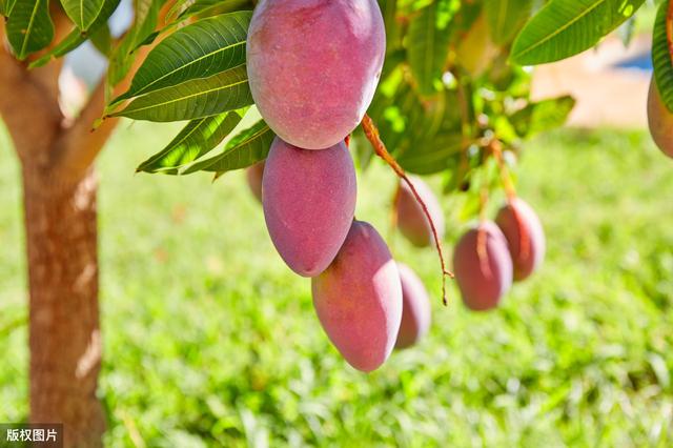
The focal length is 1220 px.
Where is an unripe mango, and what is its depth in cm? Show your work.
Position in the image: (361, 299)
Opposite edges: (359, 221), (362, 370)
Apparent span = sqrt((362 - 359)^2 + (370 - 221)^2) = 149 px
Physical span ≈ 12.5 cm
Depth = focal length * physical span / apparent span = 1220 * 12.5 / 149 = 102.3 cm
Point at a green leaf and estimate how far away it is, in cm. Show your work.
Position in the image: (192, 98)
Opposite edges: (111, 116), (248, 86)
Apparent span = sqrt((248 - 111)^2 + (116 - 86)^2) = 140 px
Physical span ≈ 10.7 cm
Depth = focal length * physical span / apparent span = 1220 * 10.7 / 140 = 93.2 cm
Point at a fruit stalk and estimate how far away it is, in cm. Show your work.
Position in the image: (404, 177)
Opposite edges: (366, 114), (446, 303)
Apparent span = sqrt((446 - 366)^2 + (303 - 114)^2) = 205 px
Physical span ≈ 16.2 cm
Depth = focal length * physical span / apparent span = 1220 * 16.2 / 205 = 96.4 cm
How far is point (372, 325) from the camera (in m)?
1.026
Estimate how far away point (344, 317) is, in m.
1.023
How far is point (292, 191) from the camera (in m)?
0.937
